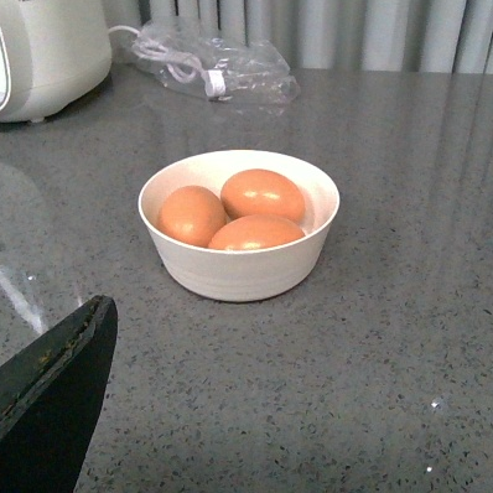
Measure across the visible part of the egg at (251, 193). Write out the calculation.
True span ≈ 5.3 cm
Endpoints: (221, 192), (302, 197)
Span in the image = √((302 − 221)² + (197 − 192)²) = 81 px
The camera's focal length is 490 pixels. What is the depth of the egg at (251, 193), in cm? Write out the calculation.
Distance = focal length × true span ÷ span in the image = 490 × 5.3 ÷ 81 = 32.1 cm
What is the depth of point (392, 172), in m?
0.42
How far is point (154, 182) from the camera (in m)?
0.30
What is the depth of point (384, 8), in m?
0.66
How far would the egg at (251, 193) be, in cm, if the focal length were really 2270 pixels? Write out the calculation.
Distance = focal length × true span ÷ span in the image = 2270 × 5.3 ÷ 81 = 148.5 cm
